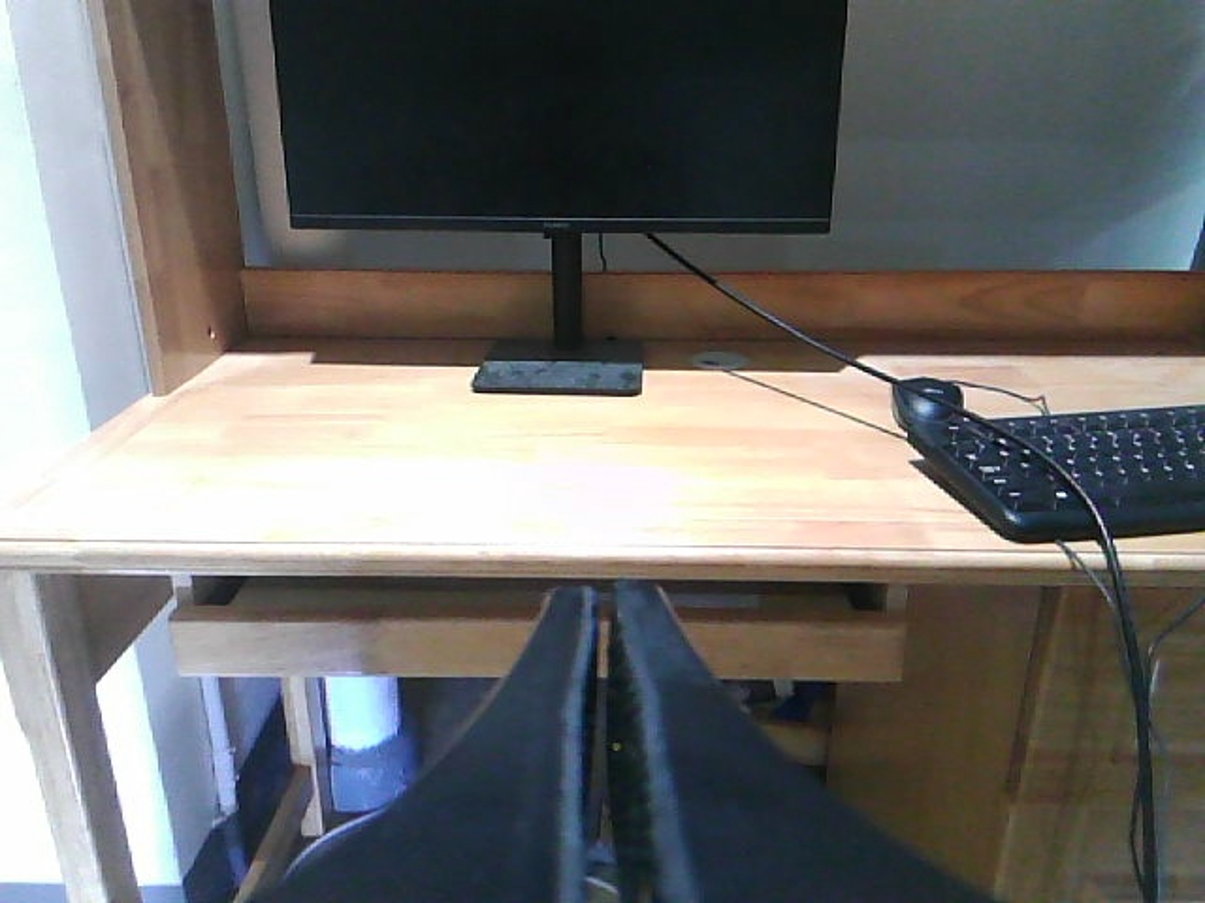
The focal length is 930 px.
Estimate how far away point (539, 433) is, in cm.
83.3
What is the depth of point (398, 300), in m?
1.09
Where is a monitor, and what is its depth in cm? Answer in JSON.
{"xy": [560, 113], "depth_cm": 89.7}
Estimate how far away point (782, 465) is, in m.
0.78
